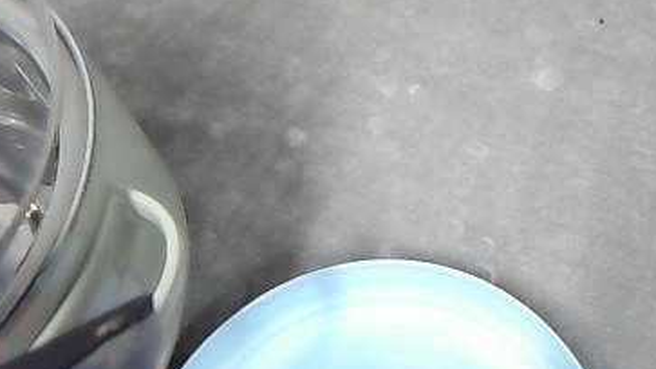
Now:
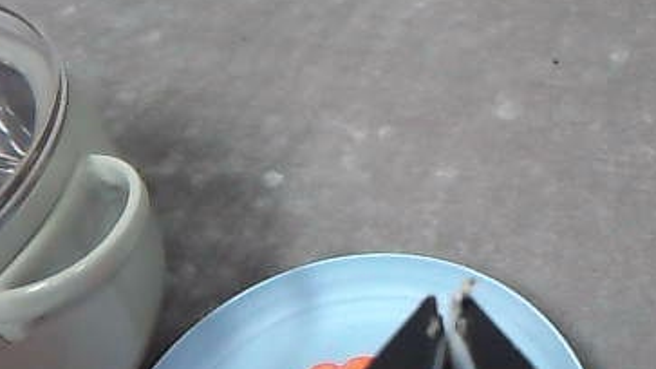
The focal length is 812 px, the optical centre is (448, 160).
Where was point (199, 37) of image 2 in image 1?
out of view
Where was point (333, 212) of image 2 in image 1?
[359, 185]
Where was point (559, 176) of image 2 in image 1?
[594, 168]
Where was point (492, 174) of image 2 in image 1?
[525, 158]
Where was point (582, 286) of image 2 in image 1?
[609, 303]
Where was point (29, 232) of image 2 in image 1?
[64, 290]
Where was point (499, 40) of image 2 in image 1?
out of view
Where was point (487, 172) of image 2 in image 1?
[520, 155]
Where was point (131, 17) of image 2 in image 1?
out of view
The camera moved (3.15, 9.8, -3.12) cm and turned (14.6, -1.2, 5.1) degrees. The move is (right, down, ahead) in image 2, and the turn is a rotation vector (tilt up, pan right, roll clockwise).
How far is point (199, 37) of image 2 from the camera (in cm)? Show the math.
Match in image 1: out of view, so can't triangulate
Depth ≈ 59.1 cm
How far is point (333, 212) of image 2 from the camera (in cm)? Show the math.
Match in image 1: (359, 185)
Lens distortion: small
Corrected for the turn = (359, 185) rotated by (-14.6, 1.2, -5.1) degrees = (385, 405)
Parallax in y = 405 - 212 = 193 px
Pixels from centre = 405 - 160 = 245 px
Depth = (focal length × move down - pixels from centre × move ahead) / parallax = (812 × 9.8 - 245 × (-3.12)) / 193 = (7957.6 - (-764.4)) / 193 = 8722 / 193 = 45.2 cm
